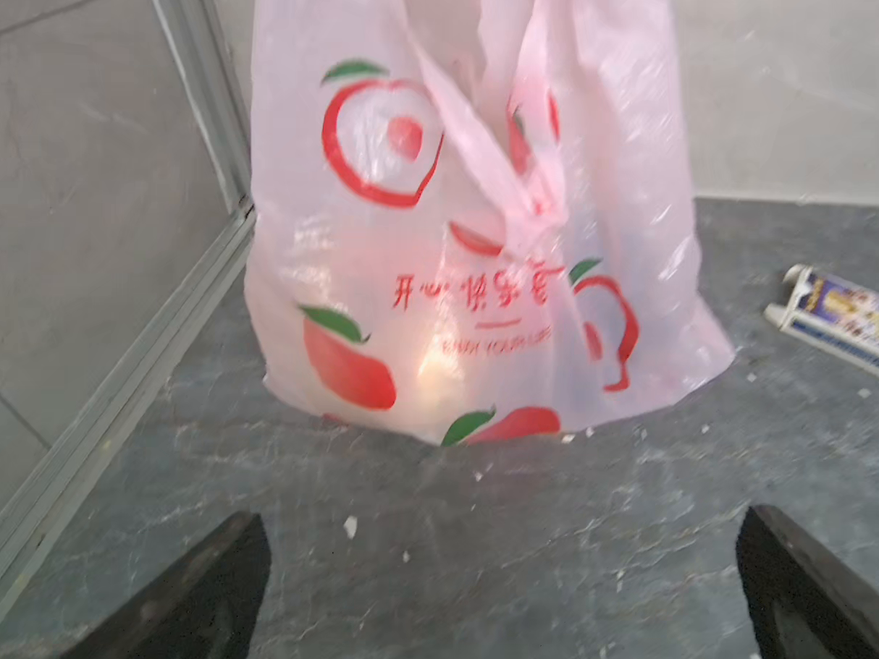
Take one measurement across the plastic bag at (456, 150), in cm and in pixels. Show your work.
Physical span ~ 20.3 cm
Edges: (253, 150), (686, 150)
Span in pixels = 686 - 253 = 433 px
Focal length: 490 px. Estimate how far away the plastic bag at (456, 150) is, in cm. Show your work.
Distance from the camera = focal length * physical span / span in pixels = 490 * 20.3 / 433 = 23.0 cm
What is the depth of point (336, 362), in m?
0.239
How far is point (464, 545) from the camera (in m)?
0.252
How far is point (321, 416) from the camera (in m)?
0.301
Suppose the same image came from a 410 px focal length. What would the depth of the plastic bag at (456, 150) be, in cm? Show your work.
Distance from the camera = focal length * physical span / span in pixels = 410 * 20.3 / 433 = 19.2 cm
